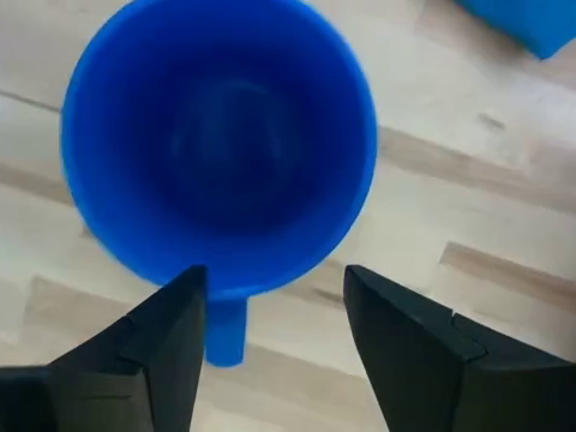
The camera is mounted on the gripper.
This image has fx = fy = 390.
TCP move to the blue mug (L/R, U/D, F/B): left 0.025 m, up 0.024 m and forward 0.098 m
